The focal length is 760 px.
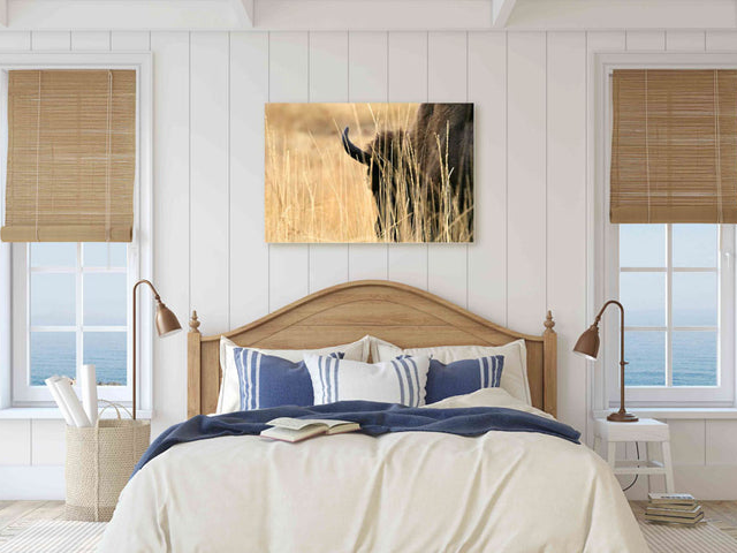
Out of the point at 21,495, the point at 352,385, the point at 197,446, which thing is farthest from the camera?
the point at 21,495

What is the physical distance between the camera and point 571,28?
163 inches

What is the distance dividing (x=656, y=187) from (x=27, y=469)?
12.5ft

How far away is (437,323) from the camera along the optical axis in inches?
162

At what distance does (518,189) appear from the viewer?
4.19 metres

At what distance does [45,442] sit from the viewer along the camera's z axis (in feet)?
13.7

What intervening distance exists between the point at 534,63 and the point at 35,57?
9.08 ft

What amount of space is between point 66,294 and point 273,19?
196 cm

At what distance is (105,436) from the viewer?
3658 millimetres

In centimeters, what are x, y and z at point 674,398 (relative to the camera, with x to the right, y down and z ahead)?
(173, 69, 427)

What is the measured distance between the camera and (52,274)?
437 cm

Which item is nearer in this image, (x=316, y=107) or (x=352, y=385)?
(x=352, y=385)

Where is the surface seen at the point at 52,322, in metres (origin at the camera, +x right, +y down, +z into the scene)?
(-1.82, 0.26, 4.36)

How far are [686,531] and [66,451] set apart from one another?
10.1ft

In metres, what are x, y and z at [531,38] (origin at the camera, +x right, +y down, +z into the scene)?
(0.90, -1.32, 4.19)

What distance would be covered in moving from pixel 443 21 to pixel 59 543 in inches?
128

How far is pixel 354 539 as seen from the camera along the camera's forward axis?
7.89 ft

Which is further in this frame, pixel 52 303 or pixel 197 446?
pixel 52 303

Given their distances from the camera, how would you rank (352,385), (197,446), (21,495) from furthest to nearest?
(21,495) > (352,385) > (197,446)

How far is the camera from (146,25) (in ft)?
13.6

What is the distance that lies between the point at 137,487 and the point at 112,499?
1294 mm

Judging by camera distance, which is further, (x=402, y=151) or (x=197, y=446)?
(x=402, y=151)

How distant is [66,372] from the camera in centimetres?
440
